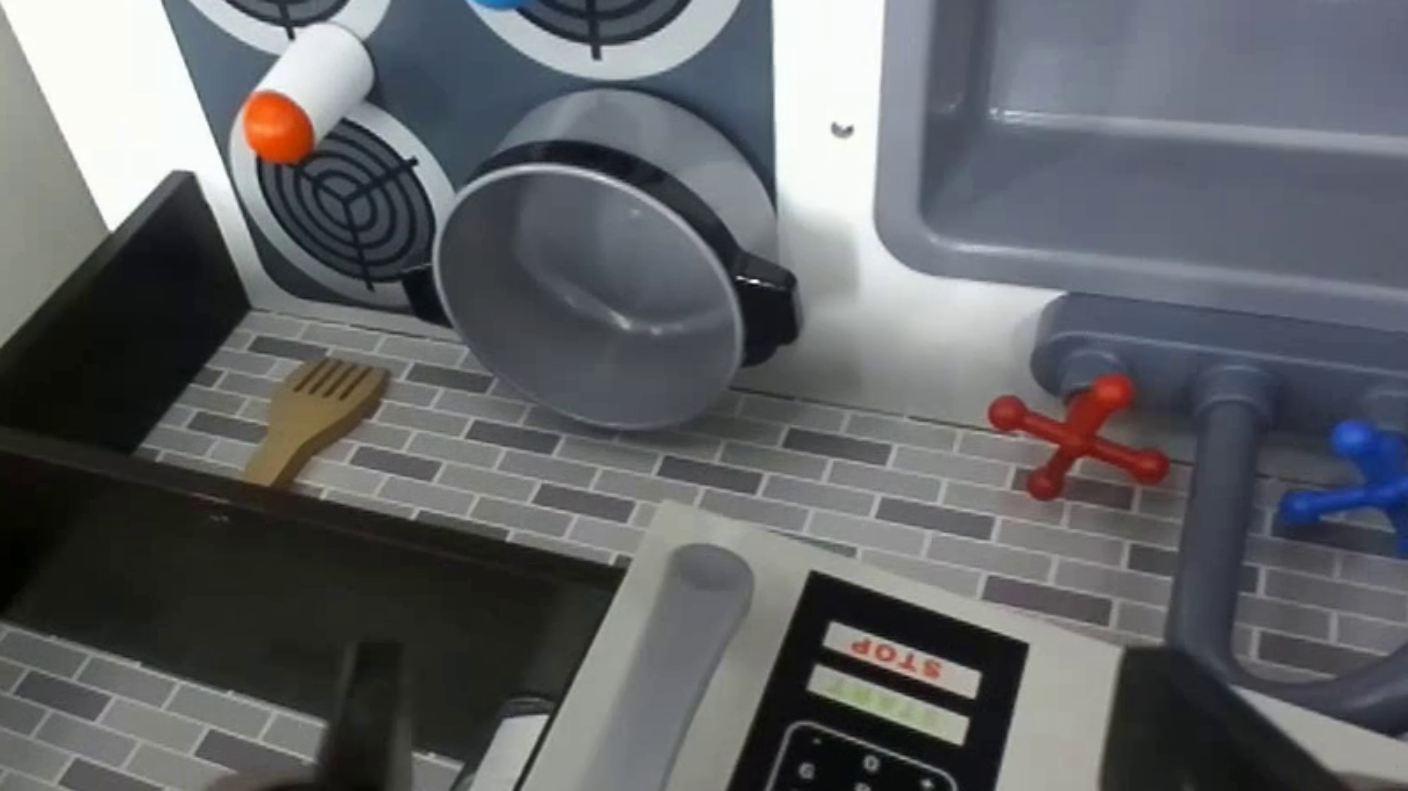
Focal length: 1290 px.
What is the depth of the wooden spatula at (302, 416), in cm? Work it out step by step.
Actual size ≈ 7.6 cm
Endpoints: (247, 464), (365, 364)
Size in the image = √((365 - 247)² + (464 - 364)²) = 155 px
Distance from the camera = focal length × actual size / size in the image = 1290 × 7.6 / 155 = 63.3 cm
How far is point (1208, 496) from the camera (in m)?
0.409
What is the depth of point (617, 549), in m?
0.523
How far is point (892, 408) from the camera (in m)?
0.537
